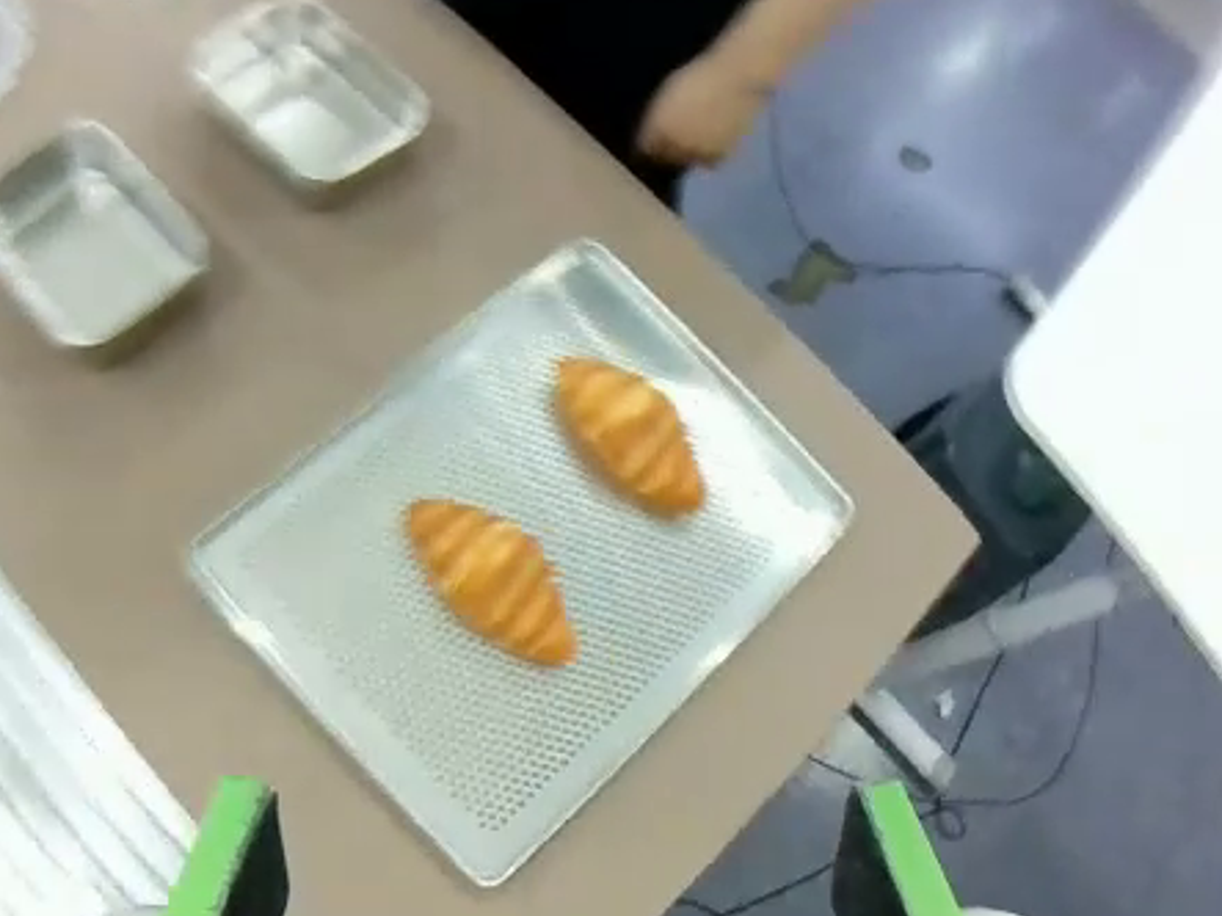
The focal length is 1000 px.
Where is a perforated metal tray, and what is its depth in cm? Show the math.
Location: (511, 751)
Edge pixels: (381, 399), (678, 707)
Size in pixels = sqrt((678 - 381)**2 + (707 - 399)**2) = 428 px
Actual size ~ 30.4 cm
Distance from the camera = focal length * actual size / size in pixels = 1000 * 30.4 / 428 = 71.0 cm
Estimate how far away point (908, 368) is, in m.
1.928
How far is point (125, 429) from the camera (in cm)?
66.1
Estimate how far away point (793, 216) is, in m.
1.972
